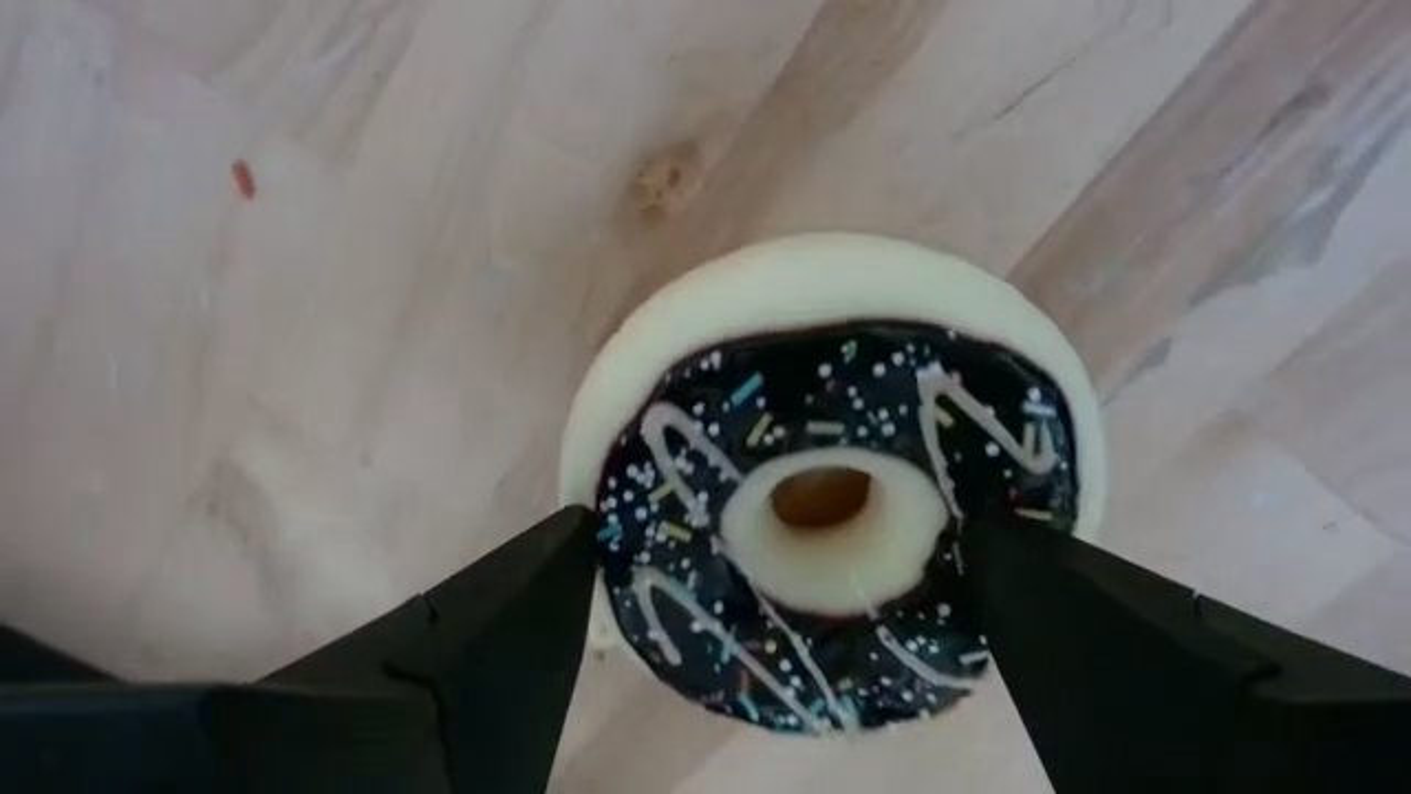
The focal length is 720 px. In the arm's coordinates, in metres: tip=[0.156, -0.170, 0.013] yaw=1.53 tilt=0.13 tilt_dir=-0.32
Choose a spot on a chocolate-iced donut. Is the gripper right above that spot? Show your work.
Chocolate-iced donut: at (827, 519)
Where the gripper would land: (777, 529)
Gap right in the picture ≈ 0.008 m
Gap up in the picture ≈ -0.001 m
Picture right, in the arm's axes = (cos(yaw), sin(yaw)) = (cos(1.53), sin(1.53)) = (0.041, 0.999)
Picture up, in the arm's axes = (-sin(yaw), cos(yaw)) = (-0.999, 0.041)
Move = gap right × picture right + gap up × picture up = 0.008 × (0.041, 0.999) + (-0.001) × (-0.999, 0.041) = (0.001, 0.008) m
Target = tip + move = (0.156, -0.170) + (0.001, 0.008) = (0.157, -0.162) m
Length of the move = √(0.001² + 0.008²) = 0.008 m
Lined up (within 0.02 m)? 0.008 < 0.02, so yes
